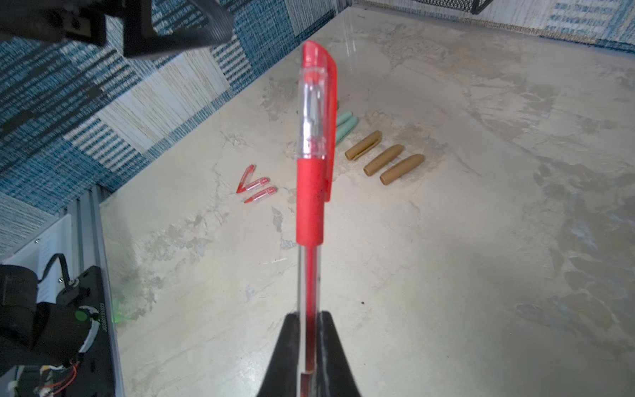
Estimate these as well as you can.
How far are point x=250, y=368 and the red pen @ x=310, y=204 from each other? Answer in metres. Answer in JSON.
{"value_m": 0.246}
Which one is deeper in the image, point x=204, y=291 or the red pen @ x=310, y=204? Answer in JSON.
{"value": "point x=204, y=291"}
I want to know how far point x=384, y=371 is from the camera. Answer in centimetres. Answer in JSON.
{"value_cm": 22.3}
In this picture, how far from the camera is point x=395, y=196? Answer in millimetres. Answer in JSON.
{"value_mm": 304}
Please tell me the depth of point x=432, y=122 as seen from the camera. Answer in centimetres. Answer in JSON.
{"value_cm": 34.4}
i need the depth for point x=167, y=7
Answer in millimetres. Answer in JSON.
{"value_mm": 427}
